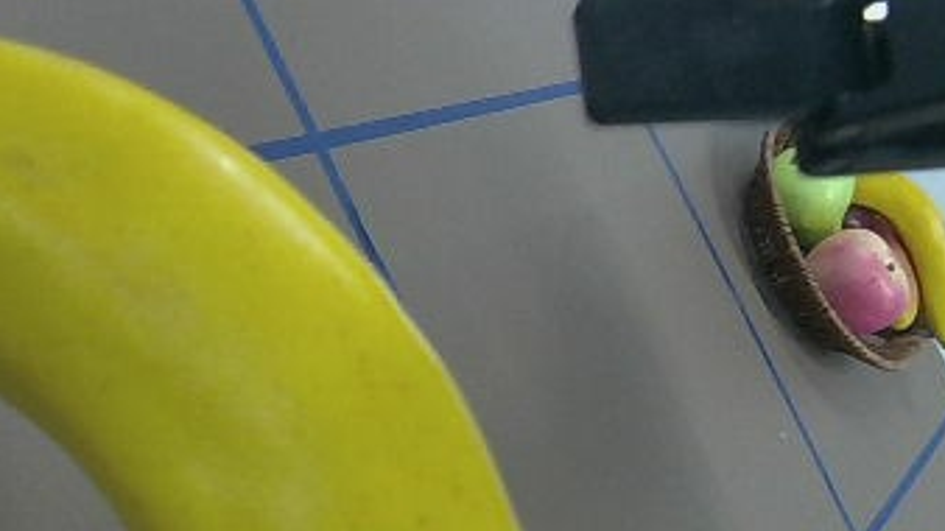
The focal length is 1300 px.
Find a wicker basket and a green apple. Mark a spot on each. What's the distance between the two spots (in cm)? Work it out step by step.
Wicker basket: pixel (773, 236), depth ≈ 101.5 cm
Green apple: pixel (814, 202), depth ≈ 102.5 cm
Difference across the image ≈ 4.6 cm
Depth difference = 102.5 − 101.5 = 1.0 cm
Straight-line distance = √(difference across the image² + depth difference²) = √(4.6² + 1.0²) = 4.7 cm
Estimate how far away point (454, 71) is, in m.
0.797
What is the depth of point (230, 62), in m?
0.642
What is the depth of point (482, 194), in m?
0.769
